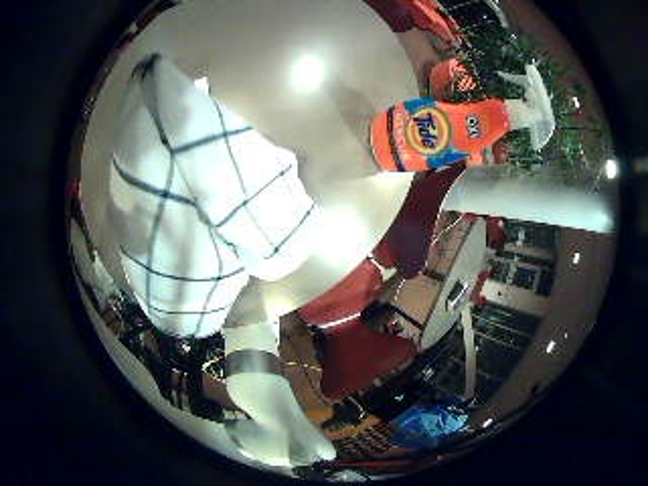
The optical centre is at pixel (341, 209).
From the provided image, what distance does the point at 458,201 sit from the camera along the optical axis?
1406 millimetres

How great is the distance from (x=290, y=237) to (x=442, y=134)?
220mm

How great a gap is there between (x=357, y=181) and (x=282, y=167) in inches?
5.70

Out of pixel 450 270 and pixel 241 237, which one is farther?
pixel 450 270

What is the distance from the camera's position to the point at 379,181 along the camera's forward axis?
29.3cm

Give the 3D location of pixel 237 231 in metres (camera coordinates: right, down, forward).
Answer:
(-0.083, 0.023, 0.106)

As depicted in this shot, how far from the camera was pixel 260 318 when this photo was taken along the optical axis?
0.668 feet

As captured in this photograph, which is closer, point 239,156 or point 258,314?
point 239,156

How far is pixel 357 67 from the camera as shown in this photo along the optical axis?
0.252m

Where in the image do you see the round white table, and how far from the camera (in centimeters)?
(304, 112), 21.5 centimeters

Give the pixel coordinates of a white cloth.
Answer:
[201, 223]

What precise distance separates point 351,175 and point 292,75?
0.654ft

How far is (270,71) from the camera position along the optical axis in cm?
18.0

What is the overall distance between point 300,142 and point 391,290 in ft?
6.486

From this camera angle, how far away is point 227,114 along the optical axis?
3.30 inches

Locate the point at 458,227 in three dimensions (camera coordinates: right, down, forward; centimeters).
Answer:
(199.4, 41.5, 220.6)

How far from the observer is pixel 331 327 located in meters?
0.703

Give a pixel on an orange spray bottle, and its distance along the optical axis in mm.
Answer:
(434,138), 174 mm

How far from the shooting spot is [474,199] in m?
1.226

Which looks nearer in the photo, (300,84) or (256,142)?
(256,142)
